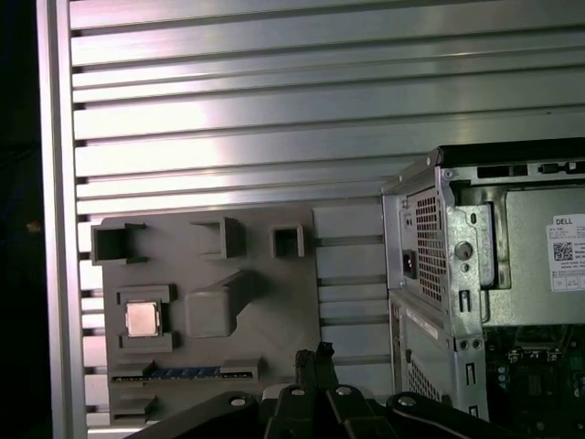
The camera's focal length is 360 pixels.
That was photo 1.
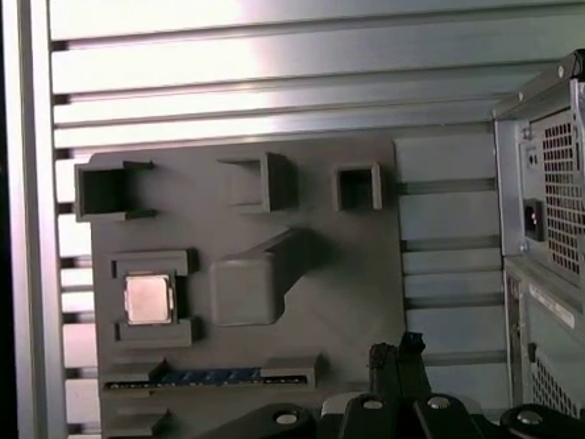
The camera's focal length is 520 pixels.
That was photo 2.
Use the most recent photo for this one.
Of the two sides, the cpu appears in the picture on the left.
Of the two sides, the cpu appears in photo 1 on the left.
